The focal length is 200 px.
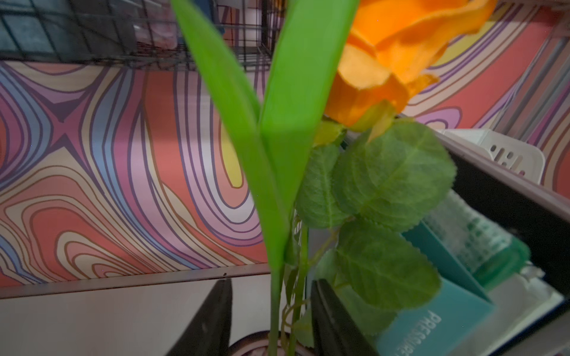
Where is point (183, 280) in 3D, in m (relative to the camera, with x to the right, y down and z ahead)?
(-0.189, 0.197, 0.408)

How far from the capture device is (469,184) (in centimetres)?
14.2

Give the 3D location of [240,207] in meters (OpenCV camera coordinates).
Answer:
(-0.066, 0.054, 0.381)

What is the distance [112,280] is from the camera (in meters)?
0.41

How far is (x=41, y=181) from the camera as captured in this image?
0.31 metres

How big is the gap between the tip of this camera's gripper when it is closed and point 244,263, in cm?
38.5

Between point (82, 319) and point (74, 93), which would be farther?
point (82, 319)

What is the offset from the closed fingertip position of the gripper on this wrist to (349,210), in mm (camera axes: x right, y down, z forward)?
(37, -35, 6)

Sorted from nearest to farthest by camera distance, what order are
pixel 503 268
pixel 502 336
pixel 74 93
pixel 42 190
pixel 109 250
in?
1. pixel 503 268
2. pixel 502 336
3. pixel 74 93
4. pixel 42 190
5. pixel 109 250

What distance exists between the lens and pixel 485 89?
1.038 ft

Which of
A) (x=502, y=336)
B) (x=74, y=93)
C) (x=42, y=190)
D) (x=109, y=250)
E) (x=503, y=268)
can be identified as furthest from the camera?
(x=109, y=250)

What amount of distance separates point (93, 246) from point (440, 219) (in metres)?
0.53

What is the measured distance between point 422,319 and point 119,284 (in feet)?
1.67

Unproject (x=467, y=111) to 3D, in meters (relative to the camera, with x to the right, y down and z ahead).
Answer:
(0.322, -0.103, 0.333)

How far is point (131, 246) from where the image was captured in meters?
0.39

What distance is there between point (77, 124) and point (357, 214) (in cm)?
37.6

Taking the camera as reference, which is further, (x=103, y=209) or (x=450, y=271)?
(x=103, y=209)

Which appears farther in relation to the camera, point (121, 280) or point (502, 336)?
point (121, 280)

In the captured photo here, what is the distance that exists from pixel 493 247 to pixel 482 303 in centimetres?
1.8

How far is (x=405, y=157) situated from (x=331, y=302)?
0.06 meters

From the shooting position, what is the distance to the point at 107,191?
13.11 inches

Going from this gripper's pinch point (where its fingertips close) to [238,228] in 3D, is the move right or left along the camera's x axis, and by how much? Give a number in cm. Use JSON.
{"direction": "left", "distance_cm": 7.5}

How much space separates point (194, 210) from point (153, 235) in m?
0.10

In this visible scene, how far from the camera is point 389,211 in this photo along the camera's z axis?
88 millimetres

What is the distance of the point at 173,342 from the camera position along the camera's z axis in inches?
12.50

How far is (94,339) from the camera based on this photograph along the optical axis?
0.32 m

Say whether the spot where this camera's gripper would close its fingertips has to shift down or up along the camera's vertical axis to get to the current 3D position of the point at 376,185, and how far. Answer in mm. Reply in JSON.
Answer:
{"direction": "up", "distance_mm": 47}
